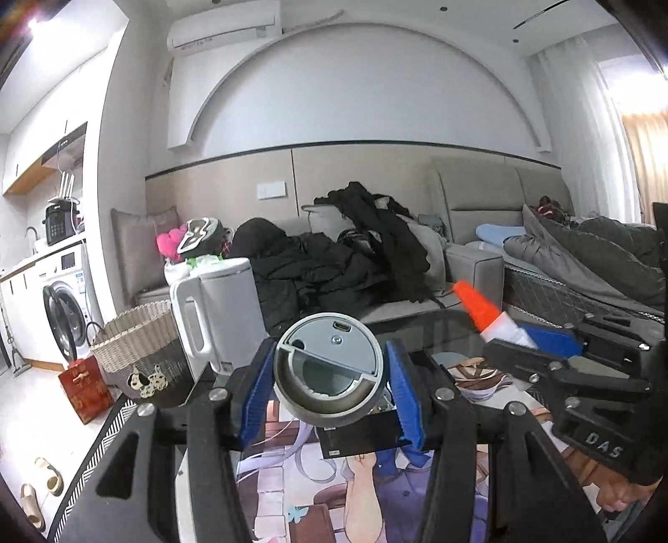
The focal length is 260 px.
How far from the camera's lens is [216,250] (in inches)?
47.99

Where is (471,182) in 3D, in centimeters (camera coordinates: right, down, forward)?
(94.3, -64.0, 146.1)

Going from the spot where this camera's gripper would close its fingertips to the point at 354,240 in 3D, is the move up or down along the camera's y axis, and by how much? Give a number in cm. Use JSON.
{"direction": "up", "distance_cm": 18.6}

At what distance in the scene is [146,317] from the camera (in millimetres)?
1027

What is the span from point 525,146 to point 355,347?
8.651 feet

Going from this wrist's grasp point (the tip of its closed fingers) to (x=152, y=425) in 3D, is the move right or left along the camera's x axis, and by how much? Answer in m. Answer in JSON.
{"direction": "left", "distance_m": 0.052}

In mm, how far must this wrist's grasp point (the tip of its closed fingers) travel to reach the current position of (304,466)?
229

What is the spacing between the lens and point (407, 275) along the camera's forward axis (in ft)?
3.11

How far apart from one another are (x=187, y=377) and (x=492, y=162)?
2365 mm

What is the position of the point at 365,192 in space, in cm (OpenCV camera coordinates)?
(18.3, -46.2, 133.1)

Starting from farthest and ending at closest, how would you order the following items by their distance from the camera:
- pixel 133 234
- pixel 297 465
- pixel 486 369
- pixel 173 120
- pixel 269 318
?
pixel 173 120 > pixel 133 234 > pixel 269 318 > pixel 486 369 > pixel 297 465

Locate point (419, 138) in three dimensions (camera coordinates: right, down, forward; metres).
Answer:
(0.597, -0.957, 1.499)

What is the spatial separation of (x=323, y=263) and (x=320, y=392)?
0.98 metres

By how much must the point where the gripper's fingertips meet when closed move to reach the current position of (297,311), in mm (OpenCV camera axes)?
(-121, 82, 745)

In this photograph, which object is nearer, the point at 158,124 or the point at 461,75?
the point at 158,124

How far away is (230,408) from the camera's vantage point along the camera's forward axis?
0.221 feet

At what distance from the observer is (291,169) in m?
1.42

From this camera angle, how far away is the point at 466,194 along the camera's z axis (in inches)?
57.09

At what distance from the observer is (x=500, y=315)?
0.13 meters

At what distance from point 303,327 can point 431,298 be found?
971 mm

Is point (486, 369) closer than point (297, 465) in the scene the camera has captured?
No

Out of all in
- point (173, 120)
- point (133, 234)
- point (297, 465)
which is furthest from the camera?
point (173, 120)

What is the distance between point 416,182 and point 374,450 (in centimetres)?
159.9

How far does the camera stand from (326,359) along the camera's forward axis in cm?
10.7

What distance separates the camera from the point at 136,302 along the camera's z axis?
1061mm

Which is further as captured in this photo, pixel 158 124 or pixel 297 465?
pixel 158 124

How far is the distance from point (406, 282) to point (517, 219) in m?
1.31
